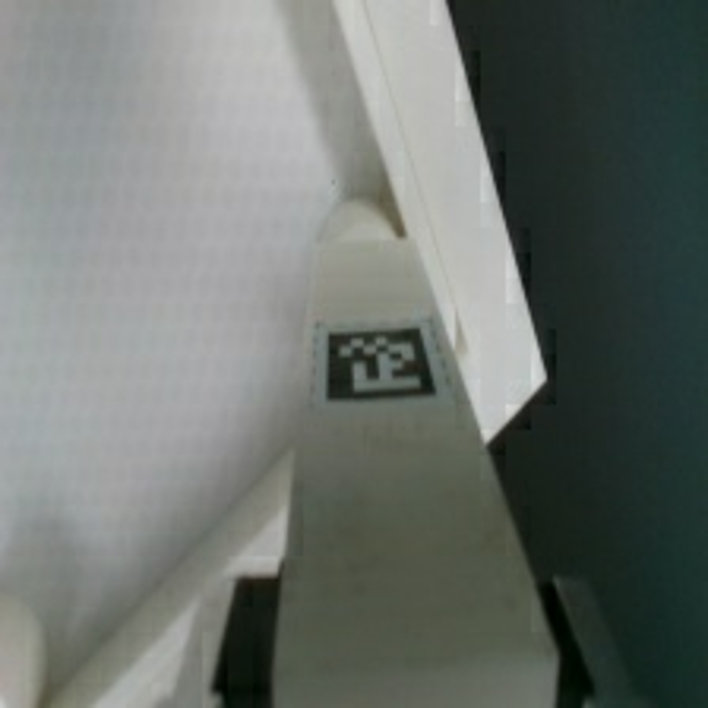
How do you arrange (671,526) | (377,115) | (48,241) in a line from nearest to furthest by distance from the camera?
(377,115) < (48,241) < (671,526)

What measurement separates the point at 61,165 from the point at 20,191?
1.5cm

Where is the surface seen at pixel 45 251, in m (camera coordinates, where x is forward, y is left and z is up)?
(0.173, 0.108, 0.019)

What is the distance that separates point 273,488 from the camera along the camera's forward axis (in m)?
0.19

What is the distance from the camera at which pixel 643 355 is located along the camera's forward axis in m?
0.20

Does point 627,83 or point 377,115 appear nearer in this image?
point 377,115

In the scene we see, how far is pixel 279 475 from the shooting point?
0.19 m

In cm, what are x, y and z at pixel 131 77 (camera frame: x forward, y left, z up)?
(16.5, 7.5, 5.0)

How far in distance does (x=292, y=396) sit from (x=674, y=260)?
0.503 feet

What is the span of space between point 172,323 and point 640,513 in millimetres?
199

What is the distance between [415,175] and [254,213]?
59mm

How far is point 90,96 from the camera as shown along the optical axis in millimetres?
165

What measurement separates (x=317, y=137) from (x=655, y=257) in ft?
0.44

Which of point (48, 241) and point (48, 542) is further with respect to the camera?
point (48, 542)

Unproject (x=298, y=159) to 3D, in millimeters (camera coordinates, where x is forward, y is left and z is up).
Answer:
(175, 21, 37)

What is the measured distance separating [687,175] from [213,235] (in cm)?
17.8

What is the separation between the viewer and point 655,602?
0.23 meters

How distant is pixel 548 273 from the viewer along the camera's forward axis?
193 millimetres

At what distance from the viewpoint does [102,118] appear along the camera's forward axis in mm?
166

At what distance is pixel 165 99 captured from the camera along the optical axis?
6.58 inches

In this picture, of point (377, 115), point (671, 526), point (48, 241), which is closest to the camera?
point (377, 115)

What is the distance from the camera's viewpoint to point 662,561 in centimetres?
22.4

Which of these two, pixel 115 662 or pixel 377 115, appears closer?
pixel 377 115
